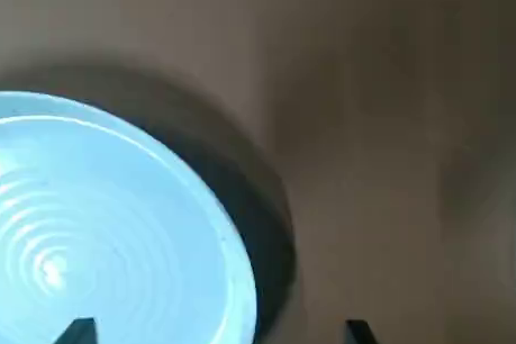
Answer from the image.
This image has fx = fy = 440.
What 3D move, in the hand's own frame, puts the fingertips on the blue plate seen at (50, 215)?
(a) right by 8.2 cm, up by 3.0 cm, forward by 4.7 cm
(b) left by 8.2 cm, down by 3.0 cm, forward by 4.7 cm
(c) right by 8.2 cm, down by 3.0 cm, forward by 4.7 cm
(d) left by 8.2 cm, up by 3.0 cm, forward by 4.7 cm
d

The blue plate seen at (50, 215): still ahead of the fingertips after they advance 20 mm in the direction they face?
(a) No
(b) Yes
b

